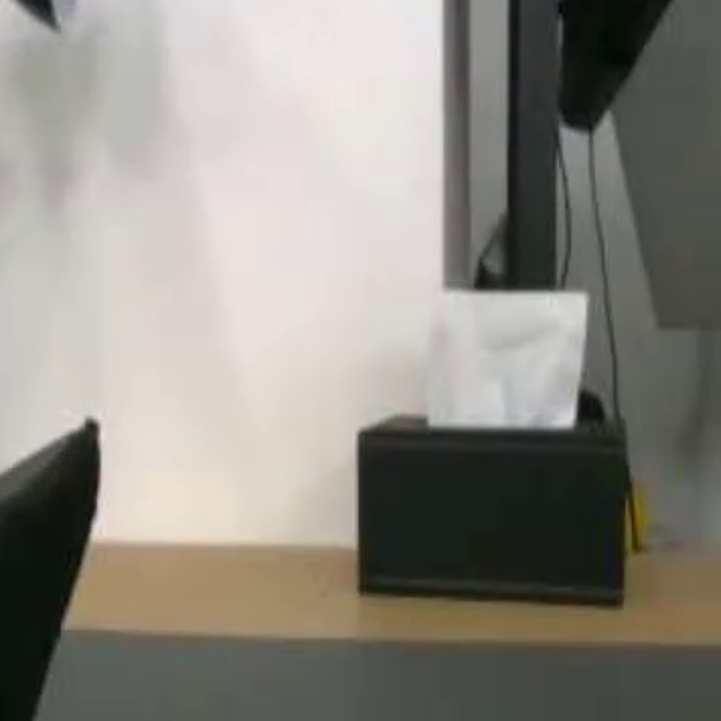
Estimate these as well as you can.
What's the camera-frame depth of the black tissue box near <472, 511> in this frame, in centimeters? approximately 73.1 cm
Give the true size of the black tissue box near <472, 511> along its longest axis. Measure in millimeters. approximately 197 mm
